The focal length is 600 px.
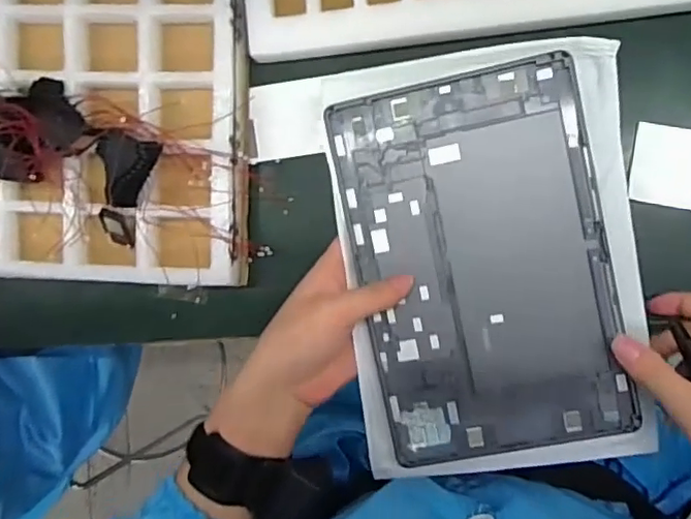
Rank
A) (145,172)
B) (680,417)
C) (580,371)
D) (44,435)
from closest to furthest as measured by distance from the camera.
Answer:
(680,417) < (580,371) < (145,172) < (44,435)

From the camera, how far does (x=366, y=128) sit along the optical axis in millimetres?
410

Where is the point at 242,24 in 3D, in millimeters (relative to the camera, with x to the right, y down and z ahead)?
(-75, -172, 444)

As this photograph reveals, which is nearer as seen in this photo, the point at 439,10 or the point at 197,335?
the point at 439,10

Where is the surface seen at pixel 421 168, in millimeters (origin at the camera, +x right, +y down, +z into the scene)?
(52, -62, 407)

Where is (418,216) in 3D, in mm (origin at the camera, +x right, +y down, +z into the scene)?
(51, -30, 410)

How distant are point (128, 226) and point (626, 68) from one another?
37.6 centimetres

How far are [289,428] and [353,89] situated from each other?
0.23 m

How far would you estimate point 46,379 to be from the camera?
67.4 cm

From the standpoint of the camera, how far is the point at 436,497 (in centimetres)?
39.5

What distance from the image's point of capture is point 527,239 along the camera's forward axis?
39.8 centimetres

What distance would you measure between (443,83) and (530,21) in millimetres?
79

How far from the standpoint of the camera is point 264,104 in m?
0.47

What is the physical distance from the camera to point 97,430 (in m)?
0.77

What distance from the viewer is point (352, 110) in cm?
41.0

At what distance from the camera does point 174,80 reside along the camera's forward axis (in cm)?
46.2

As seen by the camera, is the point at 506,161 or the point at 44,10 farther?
the point at 44,10

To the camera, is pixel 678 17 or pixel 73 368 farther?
pixel 73 368

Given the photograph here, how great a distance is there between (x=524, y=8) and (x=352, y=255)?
21.0 cm

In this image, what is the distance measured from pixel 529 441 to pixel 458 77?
9.88 inches

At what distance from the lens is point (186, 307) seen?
48.7 centimetres

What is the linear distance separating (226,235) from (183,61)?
14.8cm

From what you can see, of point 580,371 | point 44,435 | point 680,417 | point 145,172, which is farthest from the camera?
point 44,435
